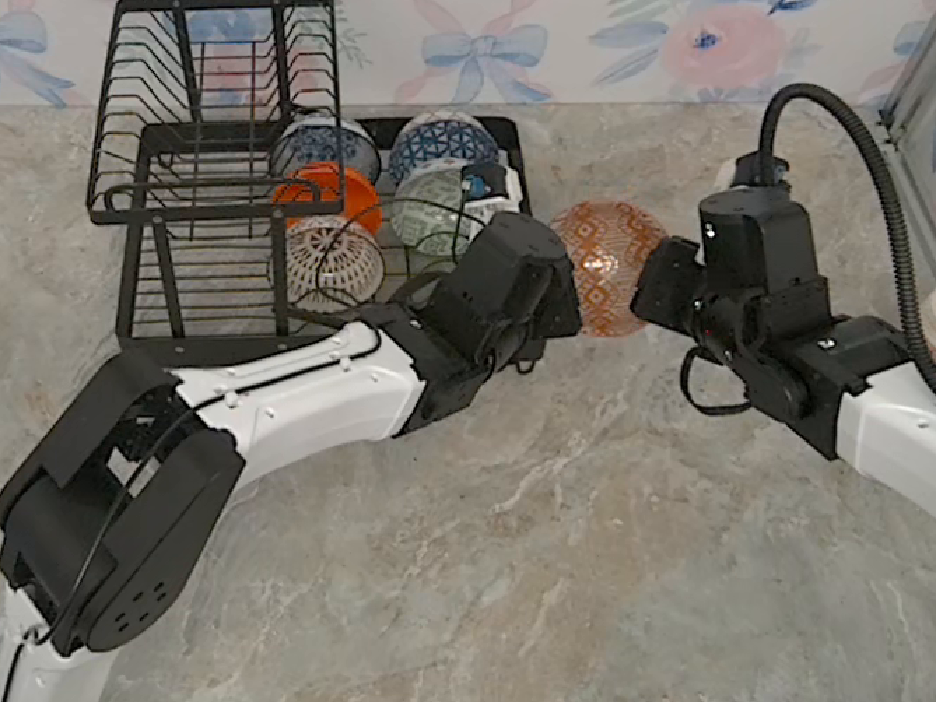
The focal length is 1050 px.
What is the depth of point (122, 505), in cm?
54.0
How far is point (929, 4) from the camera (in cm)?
113.8
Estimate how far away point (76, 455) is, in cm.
53.2
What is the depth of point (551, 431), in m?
0.972
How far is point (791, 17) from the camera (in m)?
1.158
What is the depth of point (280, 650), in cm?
85.0
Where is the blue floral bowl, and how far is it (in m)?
(318, 139), 1.120 m
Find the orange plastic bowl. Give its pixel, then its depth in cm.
(315, 192), 80.8 cm
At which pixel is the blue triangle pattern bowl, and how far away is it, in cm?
(441, 134), 112.6 cm
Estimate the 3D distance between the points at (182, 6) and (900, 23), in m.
0.790
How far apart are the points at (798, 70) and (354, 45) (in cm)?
51.5
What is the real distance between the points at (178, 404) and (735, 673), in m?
0.565
